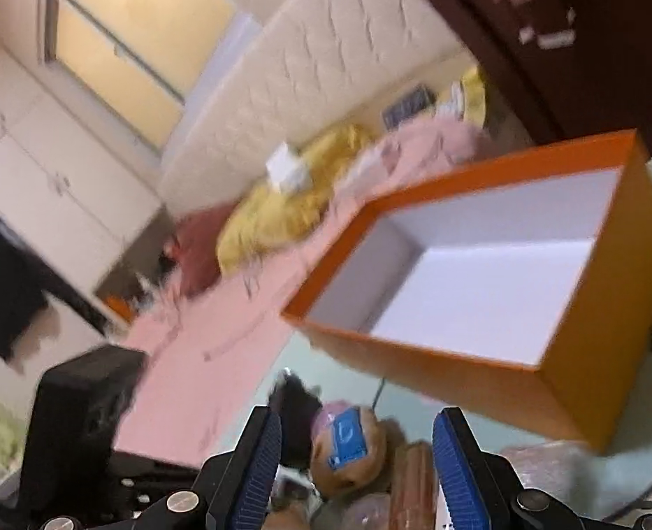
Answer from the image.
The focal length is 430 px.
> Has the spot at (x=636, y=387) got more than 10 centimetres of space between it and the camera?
yep
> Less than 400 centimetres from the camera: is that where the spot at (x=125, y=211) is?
yep
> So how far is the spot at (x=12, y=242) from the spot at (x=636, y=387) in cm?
229.7 centimetres
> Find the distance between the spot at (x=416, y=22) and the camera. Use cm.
78.2 centimetres
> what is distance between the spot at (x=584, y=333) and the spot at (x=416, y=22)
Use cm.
84.5 centimetres
